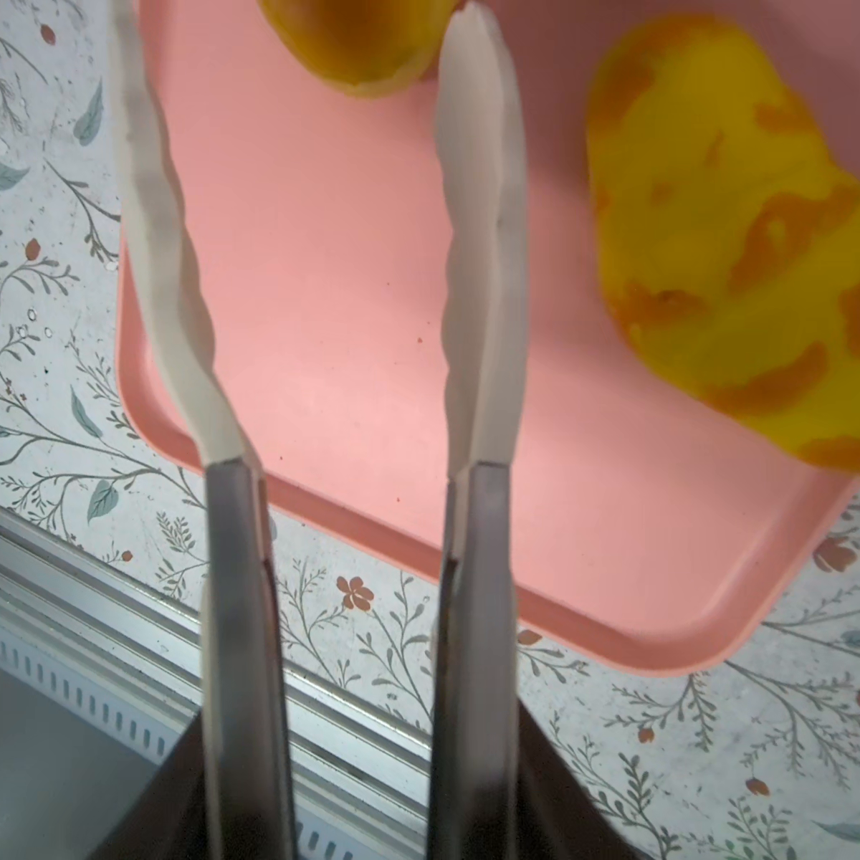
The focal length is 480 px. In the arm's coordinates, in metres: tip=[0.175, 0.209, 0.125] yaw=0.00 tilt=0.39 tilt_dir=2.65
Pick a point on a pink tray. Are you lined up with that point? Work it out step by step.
Pink tray: at (352, 298)
Where the gripper would land: (452, 474)
Gap right in the picture ≈ -0.041 m
Gap up in the picture ≈ 0.064 m
Picture right, in the arm's axes = (cos(yaw), sin(yaw)) = (cos(0.00), sin(0.00)) = (1.000, 0.000)
Picture up, in the arm's axes = (-sin(yaw), cos(yaw)) = (0.000, 1.000)
Move = gap right × picture right + gap up × picture up = -0.041 × (1.000, 0.000) + 0.064 × (0.000, 1.000) = (-0.041, 0.064) m
Goal = tip + move = (0.175, 0.209) + (-0.041, 0.064) = (0.134, 0.273) m
Length of the move = √((-0.041)² + 0.064²) = 0.076 m
Lined up (within 0.02 m)? 0.076 ≥ 0.02, so no
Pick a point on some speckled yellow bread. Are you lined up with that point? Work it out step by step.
Speckled yellow bread: at (754, 253)
Where the gripper would land: (452, 474)
Gap right in the picture ≈ 0.074 m
Gap up in the picture ≈ 0.078 m
Picture right, in the arm's axes = (cos(yaw), sin(yaw)) = (cos(0.00), sin(0.00)) = (1.000, 0.000)
Picture up, in the arm's axes = (-sin(yaw), cos(yaw)) = (0.000, 1.000)
Move = gap right × picture right + gap up × picture up = 0.074 × (1.000, 0.000) + 0.078 × (0.000, 1.000) = (0.074, 0.078) m
Goal = tip + move = (0.175, 0.209) + (0.074, 0.078) = (0.249, 0.287) m
Length of the move = √(0.074² + 0.078²) = 0.108 m
Lined up (within 0.02 m)? 0.108 ≥ 0.02, so no
